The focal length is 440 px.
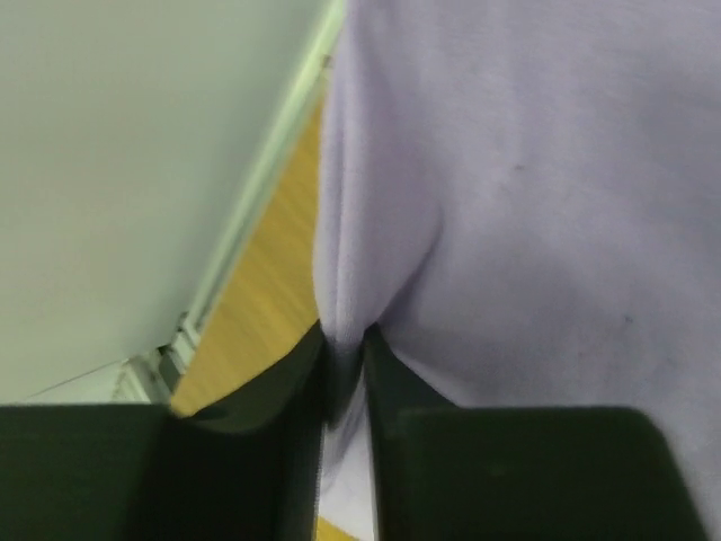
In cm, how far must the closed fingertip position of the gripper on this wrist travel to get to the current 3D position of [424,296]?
3.0

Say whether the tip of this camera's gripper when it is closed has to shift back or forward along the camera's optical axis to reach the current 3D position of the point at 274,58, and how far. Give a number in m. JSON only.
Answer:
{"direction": "forward", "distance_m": 0.063}

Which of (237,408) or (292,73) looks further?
(292,73)

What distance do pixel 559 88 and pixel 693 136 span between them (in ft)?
0.120

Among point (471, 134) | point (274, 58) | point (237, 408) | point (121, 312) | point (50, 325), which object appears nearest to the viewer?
point (237, 408)

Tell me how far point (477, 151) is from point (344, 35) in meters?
0.065

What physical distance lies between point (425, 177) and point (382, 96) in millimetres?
33

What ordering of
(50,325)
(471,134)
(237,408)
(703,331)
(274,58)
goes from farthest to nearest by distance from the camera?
(50,325), (274,58), (471,134), (703,331), (237,408)

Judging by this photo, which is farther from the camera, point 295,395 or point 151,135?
point 151,135

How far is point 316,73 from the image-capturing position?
8.11 inches

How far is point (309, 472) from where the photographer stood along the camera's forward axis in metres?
0.095

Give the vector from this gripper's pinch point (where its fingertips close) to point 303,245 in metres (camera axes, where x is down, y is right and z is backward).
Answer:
(-0.033, -0.022, -0.063)

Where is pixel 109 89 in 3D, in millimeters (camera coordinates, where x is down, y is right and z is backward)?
(-80, -109, -187)

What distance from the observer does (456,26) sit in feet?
0.465

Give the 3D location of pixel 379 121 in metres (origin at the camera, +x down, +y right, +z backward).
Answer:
(-0.054, 0.005, -0.153)

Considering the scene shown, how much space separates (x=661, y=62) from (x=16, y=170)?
0.796 ft

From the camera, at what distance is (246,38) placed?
20.1 cm

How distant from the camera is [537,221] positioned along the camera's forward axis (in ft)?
0.446

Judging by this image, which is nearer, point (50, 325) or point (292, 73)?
point (292, 73)

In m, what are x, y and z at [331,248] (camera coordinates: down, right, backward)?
(-0.009, -0.011, -0.153)

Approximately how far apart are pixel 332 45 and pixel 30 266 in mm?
199

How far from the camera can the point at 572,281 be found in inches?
5.23

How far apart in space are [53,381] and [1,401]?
0.108 ft

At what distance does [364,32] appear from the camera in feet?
0.511

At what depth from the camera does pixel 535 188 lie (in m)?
0.135

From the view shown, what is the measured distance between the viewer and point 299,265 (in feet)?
0.711

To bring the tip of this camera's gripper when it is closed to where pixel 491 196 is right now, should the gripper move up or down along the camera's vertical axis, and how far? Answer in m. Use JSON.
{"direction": "up", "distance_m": 0.044}
